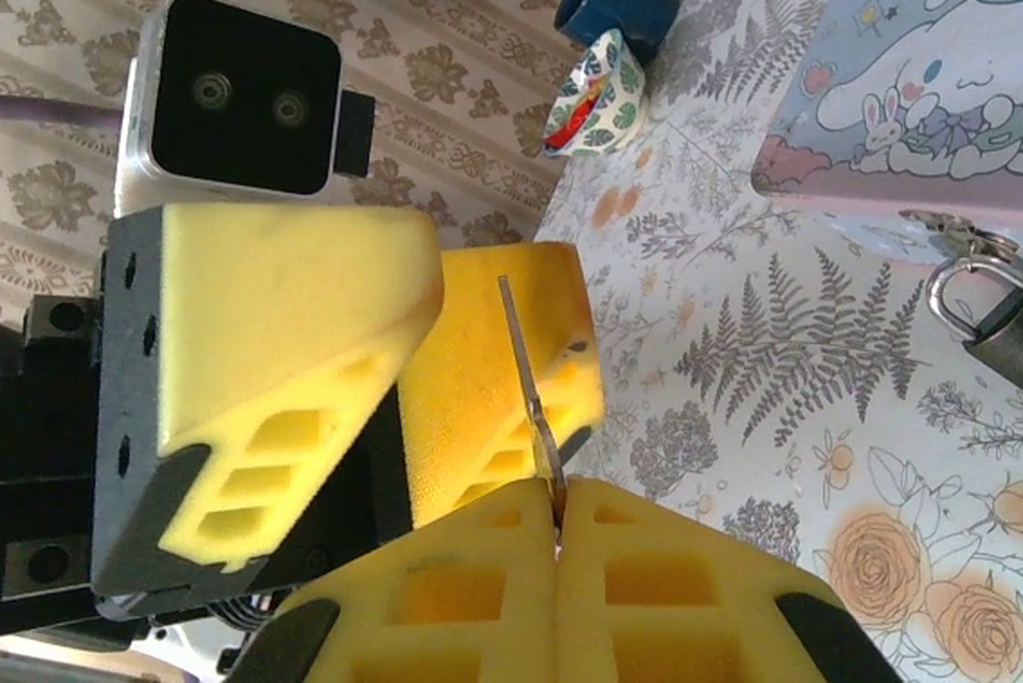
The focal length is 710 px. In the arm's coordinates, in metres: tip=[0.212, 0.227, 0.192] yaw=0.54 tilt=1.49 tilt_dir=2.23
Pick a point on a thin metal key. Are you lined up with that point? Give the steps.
Thin metal key: pixel (528, 377)
Where the gripper would land if lowered vertically: (556, 518)
Offset right in the picture ≈ 0.005 m (as if seen from straight overhead; perspective puts the point's pixel left of the landing spot)
Offset up in the picture ≈ 0.019 m
Picture right, in the arm's axes = (cos(yaw), sin(yaw)) = (cos(0.54), sin(0.54)) = (0.858, 0.514)
Picture up, in the arm's axes = (-sin(yaw), cos(yaw)) = (-0.514, 0.858)
Move = offset right * picture right + offset up * picture up = 0.005 * (0.858, 0.514) + 0.019 * (-0.514, 0.858) = (-0.005, 0.019) m
New position = tip + move = (0.212, 0.227) + (-0.005, 0.019) = (0.207, 0.246) m
Length of the move = sqrt((-0.005)^2 + 0.019^2) = 0.01965 m
Lined up (within 0.02 m)? 0.01965 < 0.02, so yes
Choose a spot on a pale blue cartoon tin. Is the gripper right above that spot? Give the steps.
Pale blue cartoon tin: pixel (957, 71)
Where the gripper would land if lowered vertically: (556, 518)
Offset right in the picture ≈ 0.074 m
Offset up in the picture ≈ 0.145 m
Picture right, in the arm's axes = (cos(yaw), sin(yaw)) = (cos(0.54), sin(0.54)) = (0.858, 0.514)
Picture up, in the arm's axes = (-sin(yaw), cos(yaw)) = (-0.514, 0.858)
Move = offset right * picture right + offset up * picture up = 0.074 * (0.858, 0.514) + 0.145 * (-0.514, 0.858) = (-0.011, 0.162) m
New position = tip + move = (0.212, 0.227) + (-0.011, 0.162) = (0.201, 0.389) m
Length of the move = sqrt((-0.011)^2 + 0.162^2) = 0.162 m
Lined up (within 0.02 m)? 0.162 >= 0.02, so no
